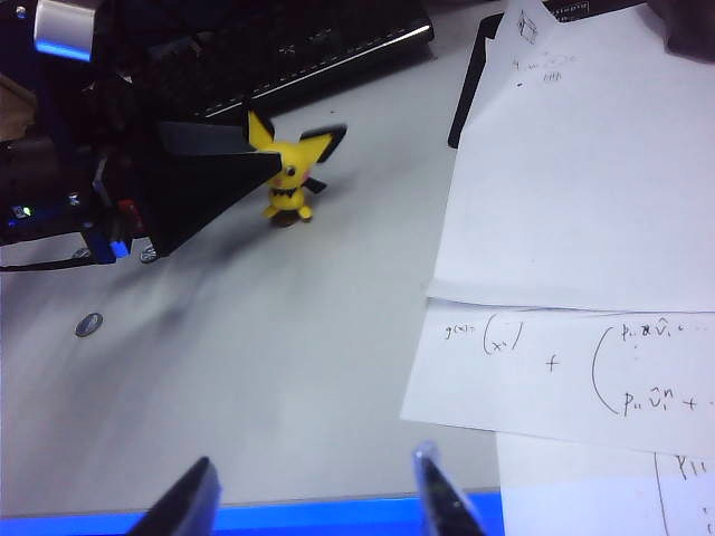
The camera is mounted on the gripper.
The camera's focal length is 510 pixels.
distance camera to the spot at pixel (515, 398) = 21cm
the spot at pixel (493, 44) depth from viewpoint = 41cm
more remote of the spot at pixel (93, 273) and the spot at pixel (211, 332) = the spot at pixel (93, 273)
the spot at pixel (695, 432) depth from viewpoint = 18cm
